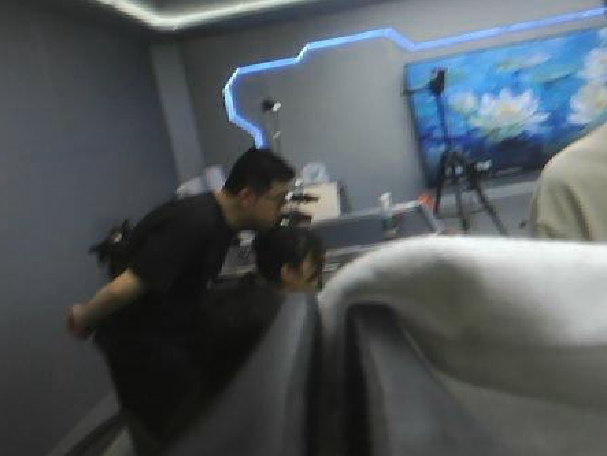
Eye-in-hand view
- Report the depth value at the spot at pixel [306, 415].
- 86 millimetres
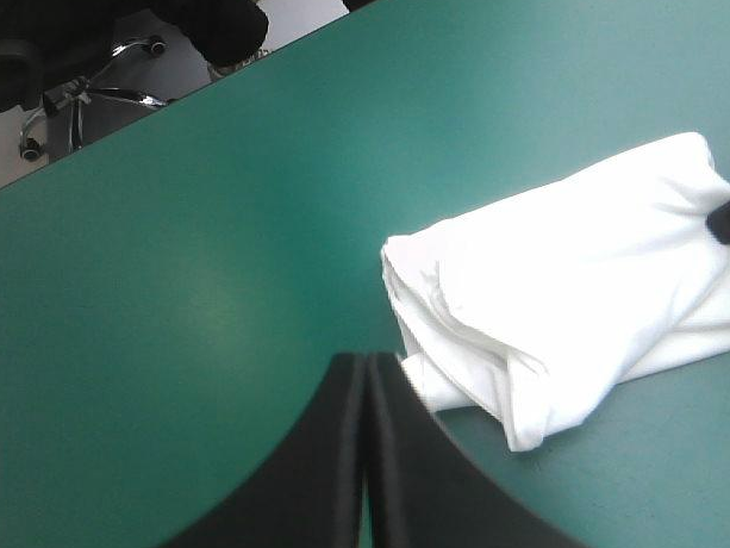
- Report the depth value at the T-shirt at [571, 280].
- 435 millimetres
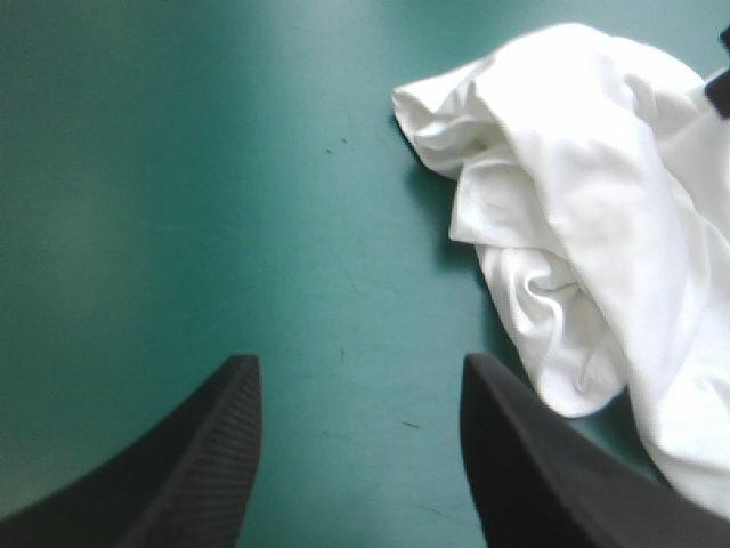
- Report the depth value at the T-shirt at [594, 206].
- 286 millimetres
